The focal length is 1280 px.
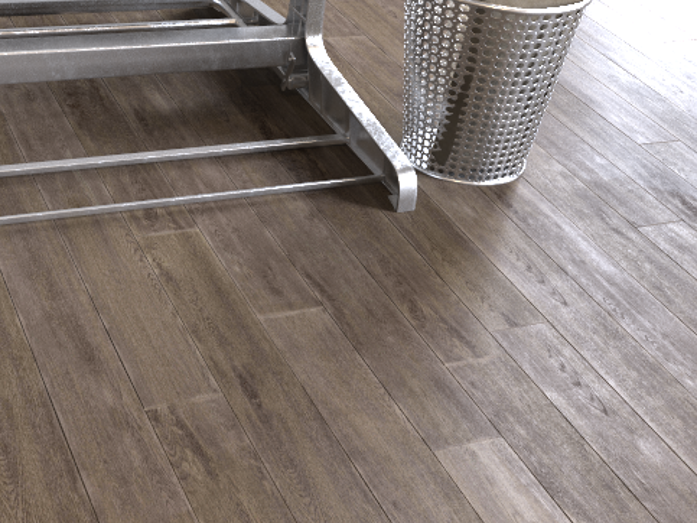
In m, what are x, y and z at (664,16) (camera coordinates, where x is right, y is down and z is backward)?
(0.83, -0.64, -3.30)

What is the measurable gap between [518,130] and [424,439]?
808 mm

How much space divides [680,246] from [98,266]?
1014mm

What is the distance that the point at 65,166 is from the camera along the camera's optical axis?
2183 mm

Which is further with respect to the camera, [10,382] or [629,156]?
[629,156]

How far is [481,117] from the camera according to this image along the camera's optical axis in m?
2.26

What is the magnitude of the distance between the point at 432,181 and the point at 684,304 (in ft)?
1.68

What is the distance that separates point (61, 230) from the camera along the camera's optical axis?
205 cm

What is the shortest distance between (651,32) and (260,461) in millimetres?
1958

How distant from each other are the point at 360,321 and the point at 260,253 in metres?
0.23

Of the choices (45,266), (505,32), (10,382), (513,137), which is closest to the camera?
(10,382)

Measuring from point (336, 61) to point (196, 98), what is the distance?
1.28ft

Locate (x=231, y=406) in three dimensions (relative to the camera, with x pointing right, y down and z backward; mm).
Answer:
(-155, 190, -1732)

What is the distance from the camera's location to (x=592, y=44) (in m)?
3.06

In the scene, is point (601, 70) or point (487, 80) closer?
point (487, 80)

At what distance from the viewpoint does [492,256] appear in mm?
2150

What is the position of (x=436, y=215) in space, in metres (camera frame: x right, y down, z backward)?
(0.15, -0.08, -2.24)

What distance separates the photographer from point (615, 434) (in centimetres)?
179

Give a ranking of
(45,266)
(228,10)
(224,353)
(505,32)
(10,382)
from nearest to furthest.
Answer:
(10,382) < (224,353) < (45,266) < (505,32) < (228,10)

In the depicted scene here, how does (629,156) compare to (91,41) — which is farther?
(629,156)

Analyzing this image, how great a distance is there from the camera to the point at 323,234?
214 centimetres

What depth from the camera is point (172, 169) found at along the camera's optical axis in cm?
226

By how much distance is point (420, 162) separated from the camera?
7.76 feet
